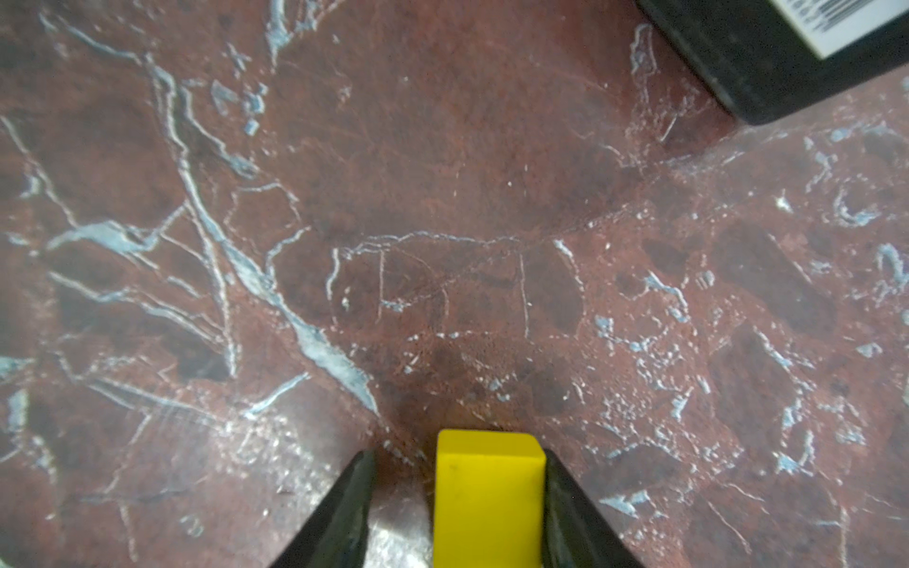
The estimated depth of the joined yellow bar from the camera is 0.08 metres.
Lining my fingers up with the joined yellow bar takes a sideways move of 0.01 metres to the right.
